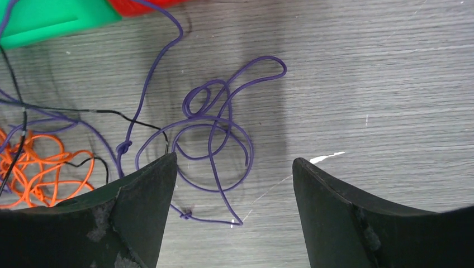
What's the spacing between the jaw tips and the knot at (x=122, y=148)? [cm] 8.2cm
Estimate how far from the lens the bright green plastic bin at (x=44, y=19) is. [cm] 10.9cm
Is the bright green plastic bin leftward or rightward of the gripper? left
